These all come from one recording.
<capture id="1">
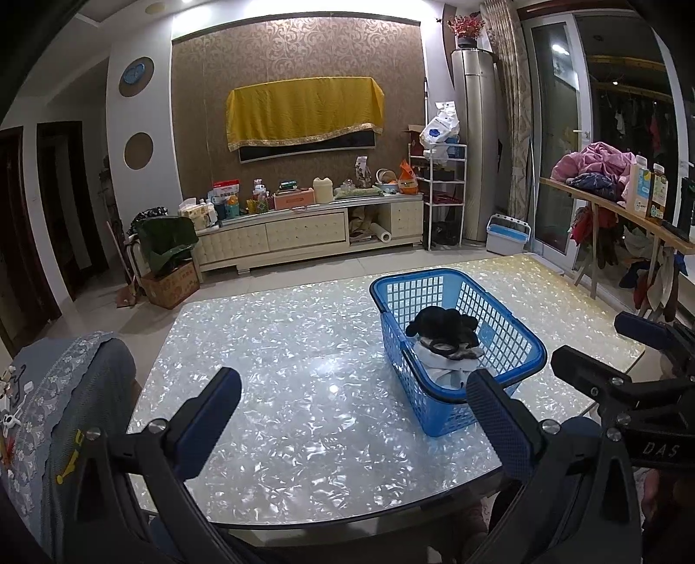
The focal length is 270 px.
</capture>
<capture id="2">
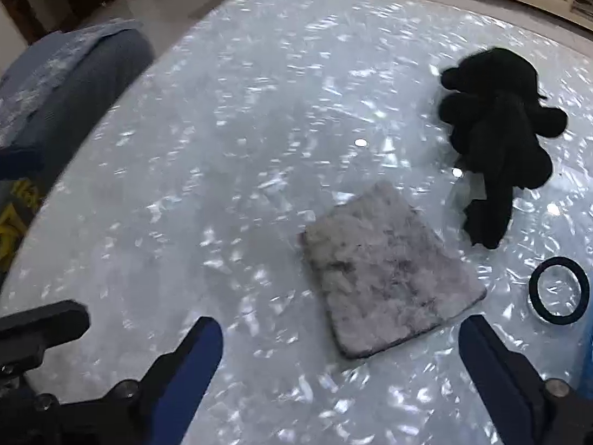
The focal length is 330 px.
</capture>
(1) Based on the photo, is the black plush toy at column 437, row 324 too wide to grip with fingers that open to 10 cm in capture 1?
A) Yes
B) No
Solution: B)
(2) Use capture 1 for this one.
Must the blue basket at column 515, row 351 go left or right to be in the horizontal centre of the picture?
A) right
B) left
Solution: B)
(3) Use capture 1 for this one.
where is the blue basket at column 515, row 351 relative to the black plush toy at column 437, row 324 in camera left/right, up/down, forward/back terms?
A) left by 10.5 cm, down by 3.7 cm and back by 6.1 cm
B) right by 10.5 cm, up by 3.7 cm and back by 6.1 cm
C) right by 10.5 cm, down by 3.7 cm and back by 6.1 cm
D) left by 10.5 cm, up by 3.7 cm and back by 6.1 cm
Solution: C)
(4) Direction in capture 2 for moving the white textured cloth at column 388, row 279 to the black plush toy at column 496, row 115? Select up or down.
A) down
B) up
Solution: B)
